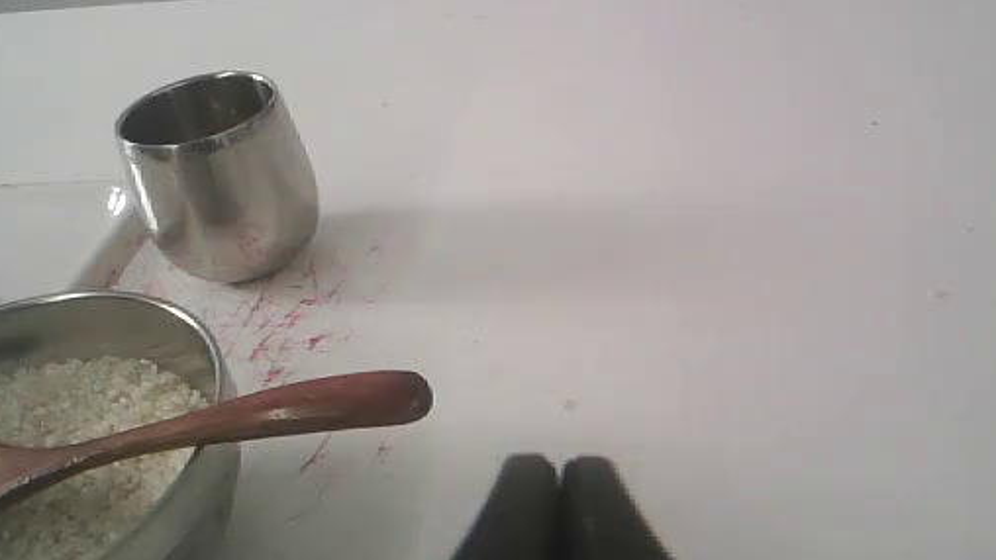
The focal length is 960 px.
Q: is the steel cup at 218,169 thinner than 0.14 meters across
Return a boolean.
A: True
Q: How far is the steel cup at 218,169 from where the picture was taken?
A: 40.4 centimeters.
